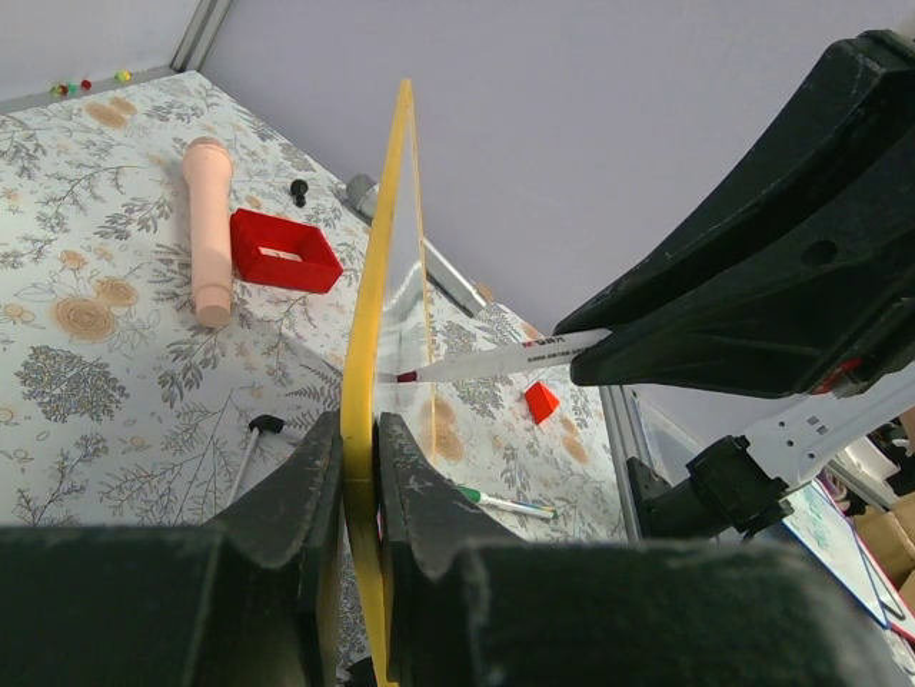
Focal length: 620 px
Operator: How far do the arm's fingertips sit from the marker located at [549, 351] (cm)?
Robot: Something like 8.9 centimetres.
